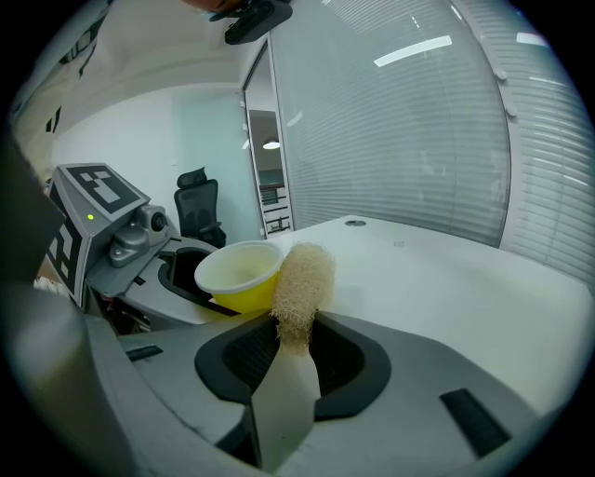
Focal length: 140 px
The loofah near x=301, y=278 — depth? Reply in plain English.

Roughly 4.1 in from the viewpoint.

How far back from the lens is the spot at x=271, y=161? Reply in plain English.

Around 70.7 in.

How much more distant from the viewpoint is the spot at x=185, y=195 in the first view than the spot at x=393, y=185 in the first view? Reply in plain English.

Roughly 27.7 in farther from the camera.

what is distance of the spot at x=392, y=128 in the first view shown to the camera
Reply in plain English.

Depth: 12.7 in.

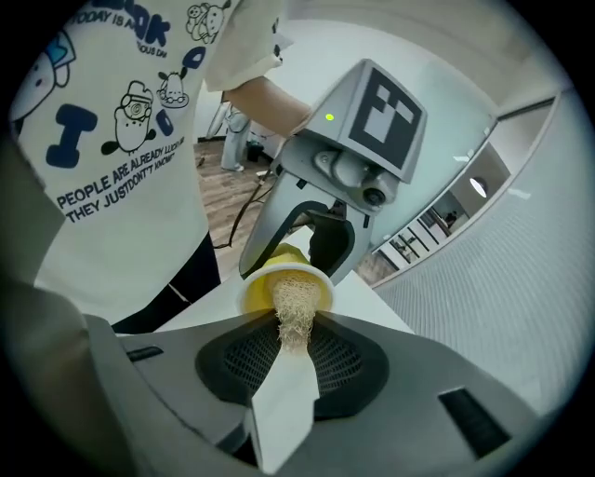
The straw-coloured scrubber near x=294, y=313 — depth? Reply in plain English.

The depth is 2.7 in.

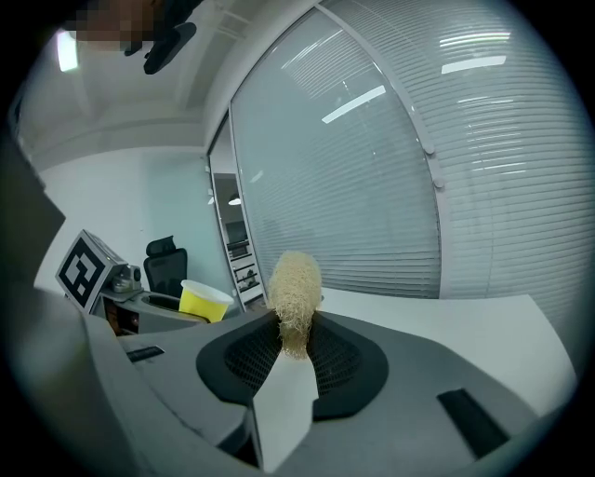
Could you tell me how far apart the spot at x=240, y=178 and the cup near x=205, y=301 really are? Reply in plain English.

Just about 42.0 in.

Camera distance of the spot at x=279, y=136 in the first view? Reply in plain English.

That's 34.3 in.

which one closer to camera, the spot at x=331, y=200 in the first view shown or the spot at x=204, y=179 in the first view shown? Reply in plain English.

That would be the spot at x=331, y=200 in the first view shown.

